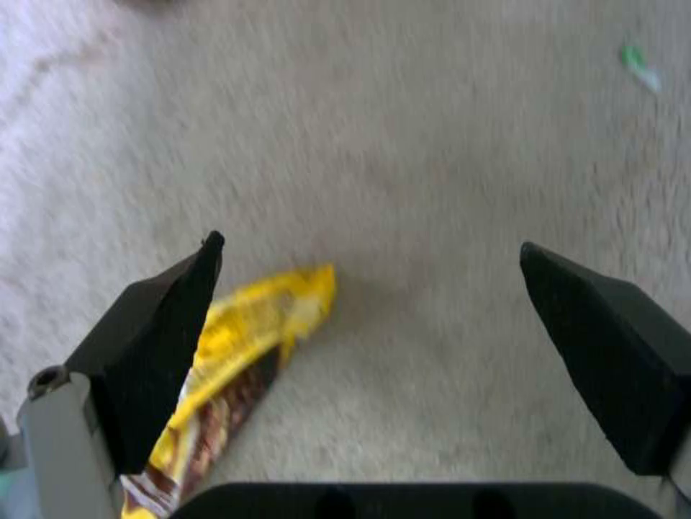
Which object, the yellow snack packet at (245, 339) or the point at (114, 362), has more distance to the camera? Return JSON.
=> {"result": "yellow snack packet at (245, 339)"}
